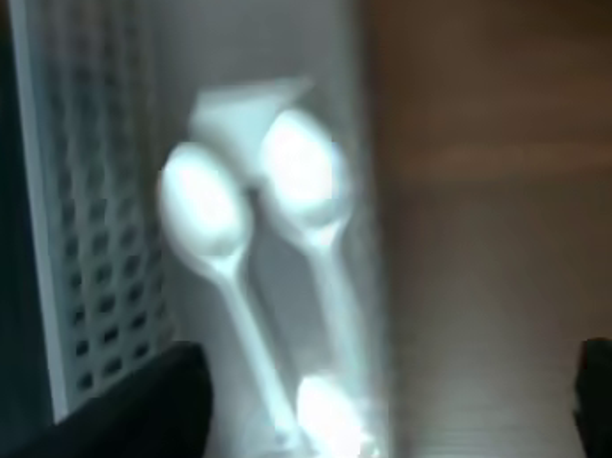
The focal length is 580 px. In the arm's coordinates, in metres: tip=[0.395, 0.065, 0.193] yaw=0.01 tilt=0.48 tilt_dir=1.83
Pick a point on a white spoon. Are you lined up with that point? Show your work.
White spoon: pixel (204, 213)
Spot straight below the gripper: (435, 255)
Offset right in the image ≈ -0.119 m
Offset up in the image ≈ 0.020 m
Image right, in the arm's axes = (cos(yaw), sin(yaw)) = (cos(0.01), sin(0.01)) = (1.000, 0.010)
Image up, in the arm's axes = (-sin(yaw), cos(yaw)) = (-0.010, 1.000)
Move = offset right × image right + offset up × image up = -0.119 × (1.000, 0.010) + 0.020 × (-0.010, 1.000) = (-0.119, 0.019) m
Goal = tip + move = (0.395, 0.065) + (-0.119, 0.019) = (0.276, 0.084) m
Length of the move = √((-0.119)² + 0.019²) = 0.121 m
Lined up (within 0.02 m)? 0.121 ≥ 0.02, so no
